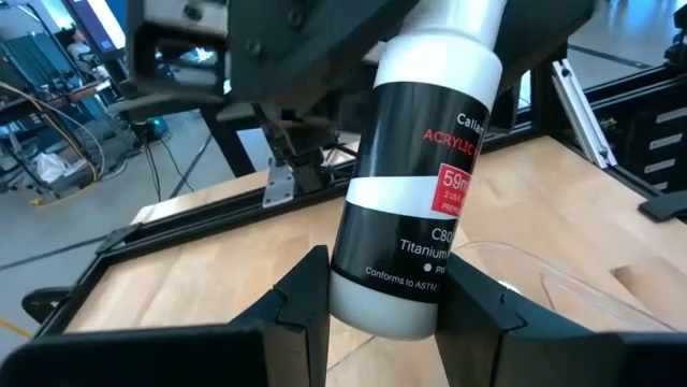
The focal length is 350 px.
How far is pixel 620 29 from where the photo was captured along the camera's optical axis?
268.5 centimetres

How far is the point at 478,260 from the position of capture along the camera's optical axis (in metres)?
0.355

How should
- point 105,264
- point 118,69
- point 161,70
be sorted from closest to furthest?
point 161,70
point 105,264
point 118,69

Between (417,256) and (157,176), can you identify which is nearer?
(417,256)

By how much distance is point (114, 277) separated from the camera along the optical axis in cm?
52.3

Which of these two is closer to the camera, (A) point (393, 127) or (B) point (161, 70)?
(A) point (393, 127)

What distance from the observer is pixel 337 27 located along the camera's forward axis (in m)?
0.090

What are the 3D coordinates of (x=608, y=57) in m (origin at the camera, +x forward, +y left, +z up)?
(2.357, -1.793, 0.957)

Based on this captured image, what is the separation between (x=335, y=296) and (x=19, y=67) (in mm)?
4984

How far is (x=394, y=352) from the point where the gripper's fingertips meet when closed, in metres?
0.223

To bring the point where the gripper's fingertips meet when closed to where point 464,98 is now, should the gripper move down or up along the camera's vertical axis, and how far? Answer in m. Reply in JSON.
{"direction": "up", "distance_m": 0.042}

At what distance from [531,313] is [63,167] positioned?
4.927 m

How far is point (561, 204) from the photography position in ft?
1.253

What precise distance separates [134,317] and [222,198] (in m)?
0.252

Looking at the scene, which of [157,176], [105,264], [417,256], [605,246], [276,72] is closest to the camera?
[417,256]

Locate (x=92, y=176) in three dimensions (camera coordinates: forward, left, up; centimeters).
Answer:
(390.4, 287.4, 23.2)

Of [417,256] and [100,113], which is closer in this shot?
[417,256]

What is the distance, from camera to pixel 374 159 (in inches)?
3.37

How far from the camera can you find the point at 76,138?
12.770 feet

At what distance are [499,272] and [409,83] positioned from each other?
30.2cm

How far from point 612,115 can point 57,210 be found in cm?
444.0

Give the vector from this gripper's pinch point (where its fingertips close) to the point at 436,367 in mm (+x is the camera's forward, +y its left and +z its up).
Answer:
(168, -62, -117)

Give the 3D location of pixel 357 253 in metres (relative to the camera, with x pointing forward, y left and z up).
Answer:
(0.086, -0.003, -0.014)

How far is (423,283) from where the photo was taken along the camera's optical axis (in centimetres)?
8.3

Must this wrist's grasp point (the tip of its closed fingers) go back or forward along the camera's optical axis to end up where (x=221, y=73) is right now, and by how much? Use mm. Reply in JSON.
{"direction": "forward", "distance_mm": 26}

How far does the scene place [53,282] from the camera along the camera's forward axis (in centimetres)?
236.1

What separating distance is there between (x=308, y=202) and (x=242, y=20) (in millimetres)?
424
